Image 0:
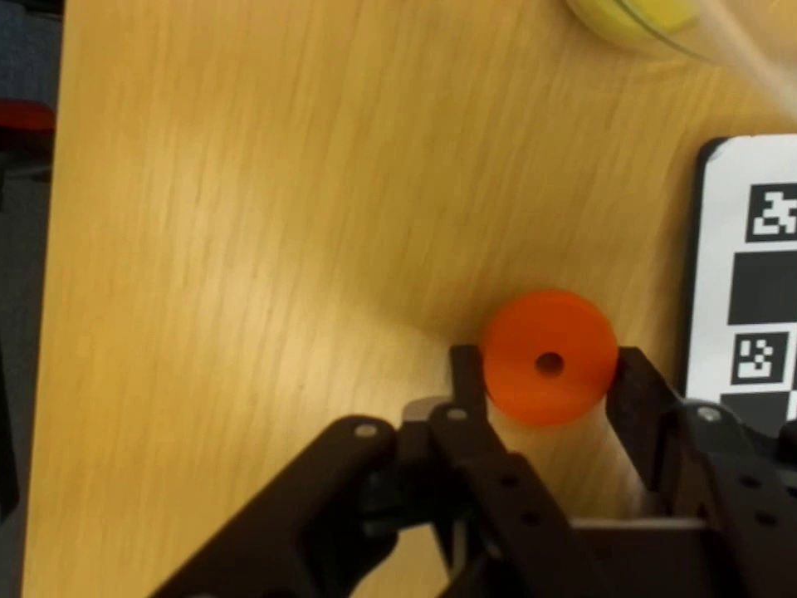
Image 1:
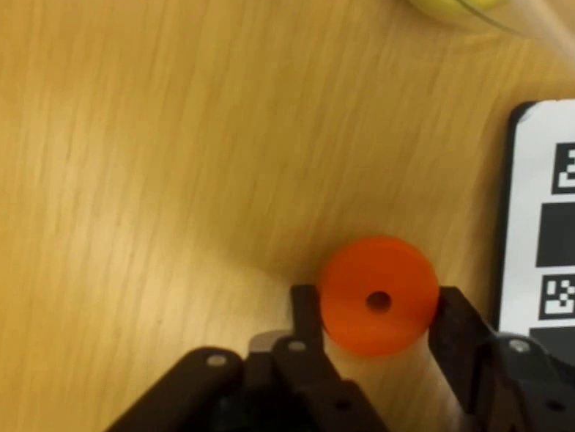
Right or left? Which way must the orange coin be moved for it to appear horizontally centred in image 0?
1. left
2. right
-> 1. left
